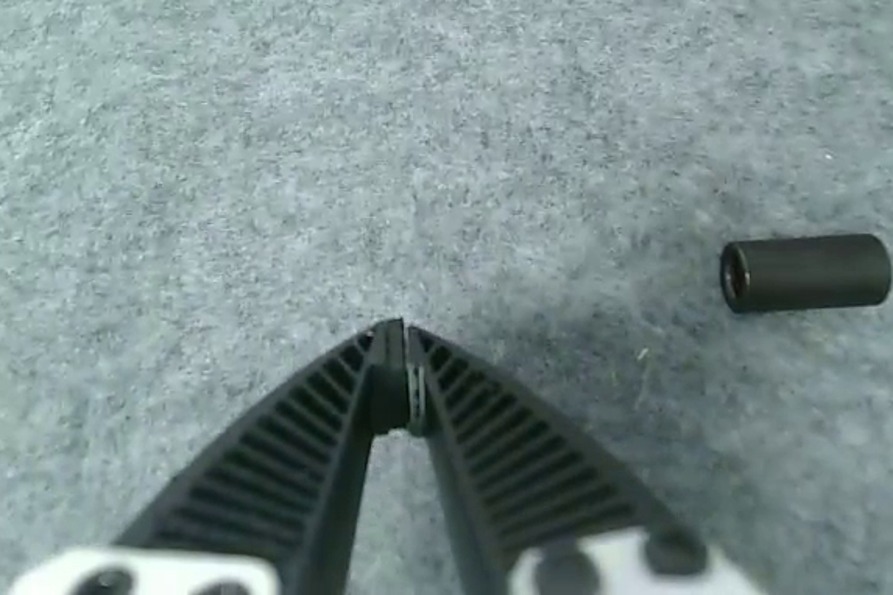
The depth of the sleeve is seventeen centimetres.
